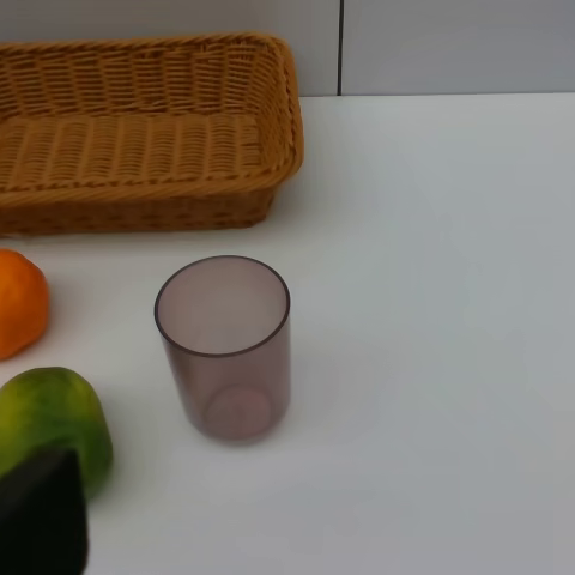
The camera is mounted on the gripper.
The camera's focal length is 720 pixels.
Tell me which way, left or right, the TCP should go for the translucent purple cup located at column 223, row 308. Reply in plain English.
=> Left!
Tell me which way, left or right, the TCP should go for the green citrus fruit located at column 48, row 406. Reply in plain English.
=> Left!
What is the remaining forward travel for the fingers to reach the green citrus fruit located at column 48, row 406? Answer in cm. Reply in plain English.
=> About 22.5 centimetres, forward only.
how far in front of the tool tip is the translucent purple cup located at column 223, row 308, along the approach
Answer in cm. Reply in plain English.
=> Around 27.4 centimetres to go.
